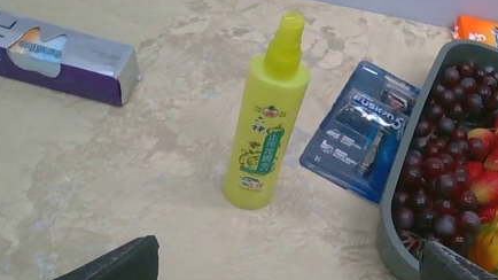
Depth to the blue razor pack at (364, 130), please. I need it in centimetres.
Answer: 51.0 cm
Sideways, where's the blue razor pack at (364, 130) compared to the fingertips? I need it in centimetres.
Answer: right by 7.0 cm
